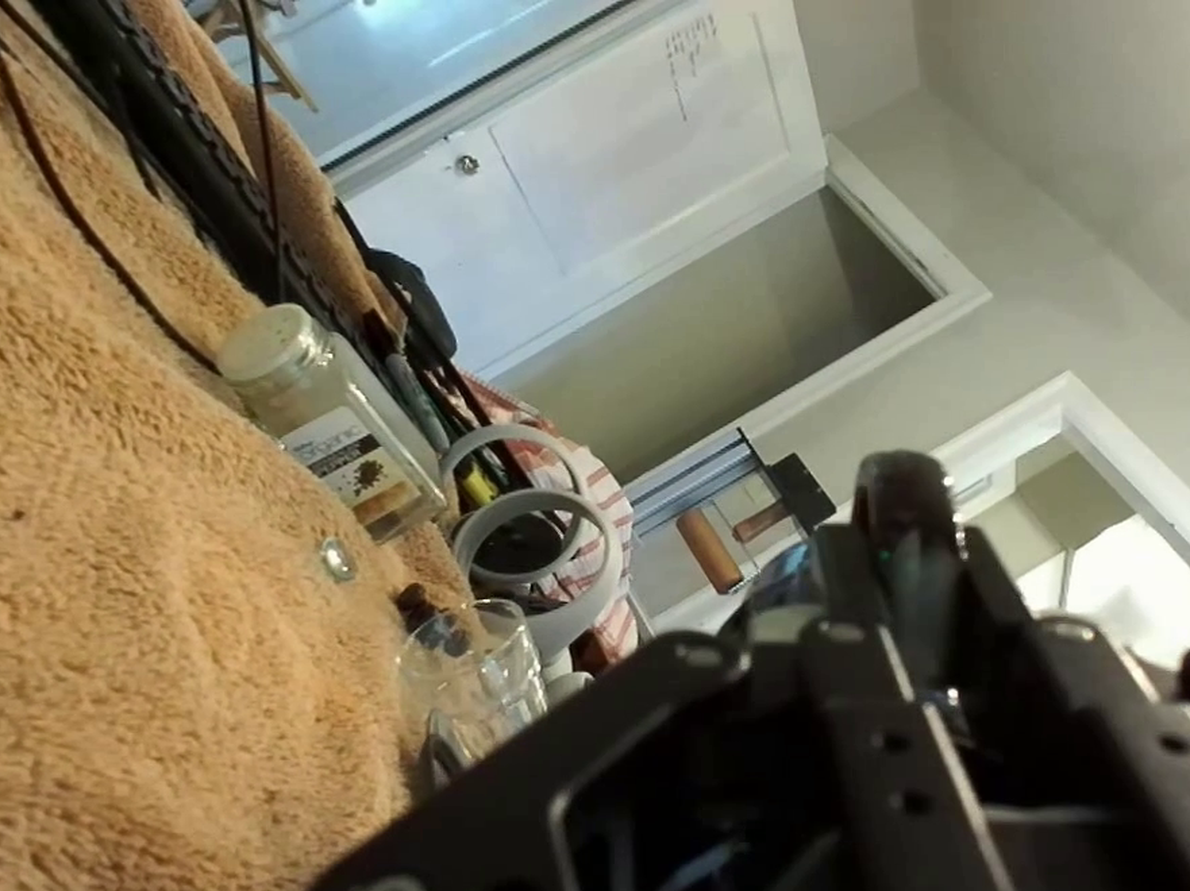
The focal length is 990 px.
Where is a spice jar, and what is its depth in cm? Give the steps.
Location: (319, 402)
Edge pixels: (250, 319), (420, 523)
Size in pixels = sqrt((420 - 250)^2 + (523 - 319)^2) = 266 px
Actual size ≈ 10.9 cm
Depth = focal length * actual size / size in pixels = 990 * 10.9 / 266 = 40.6 cm
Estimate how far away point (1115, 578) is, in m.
4.066
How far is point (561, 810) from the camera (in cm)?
9.4
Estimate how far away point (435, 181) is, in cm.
359.4
